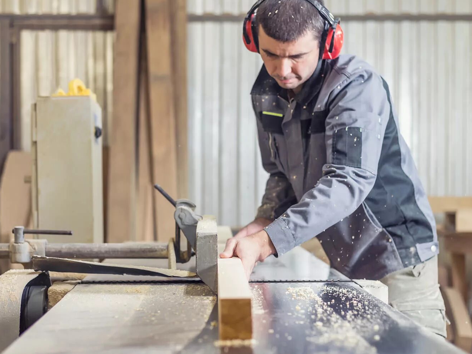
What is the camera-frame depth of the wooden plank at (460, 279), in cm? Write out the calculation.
Edges: (459, 253), (464, 299)
Real span across the view ≈ 33.4 cm
Span in pixels = √((464 - 459)² + (299 - 253)²) = 46 px
Focal length ≈ 490 px
Distance from the camera = focal length × real span / span in pixels = 490 × 33.4 / 46 = 355.8 cm
